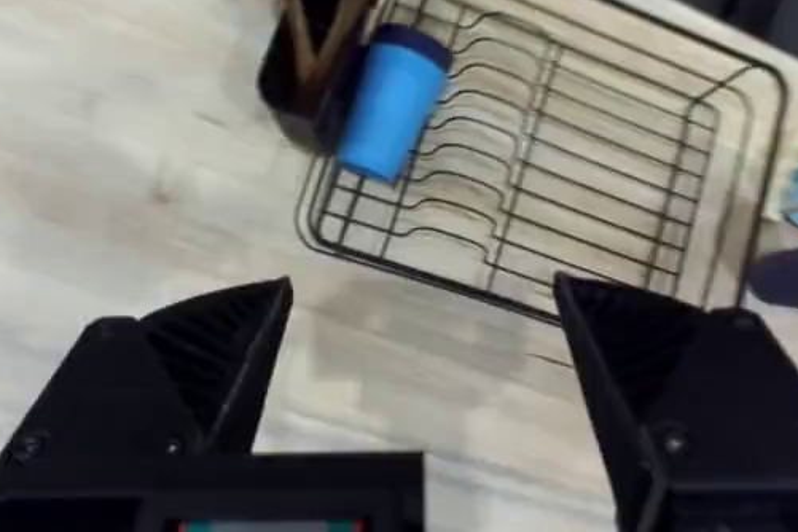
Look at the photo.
Give me a length estimate for the dark navy cup at [410, 59]. Measure in millimeters. 124 mm
Looking at this photo, what's the depth of the rack at [590, 136]? Measure in millimeters. 615 mm
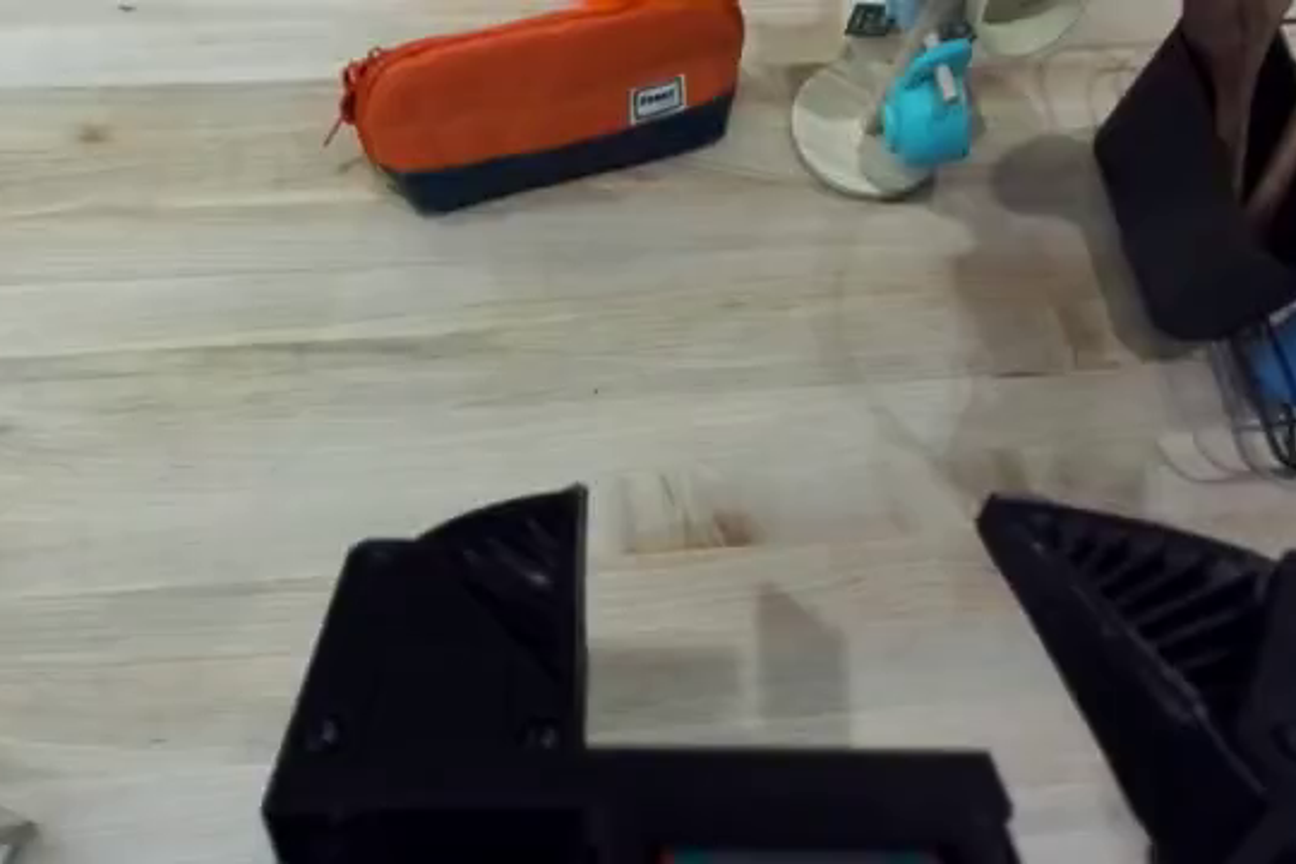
Give me a length estimate for the blue cup at [925, 121]. Measure in millimeters. 63 mm
Looking at this photo, what's the depth of the blue cup at [925, 121]? Measure in millimeters. 486 mm
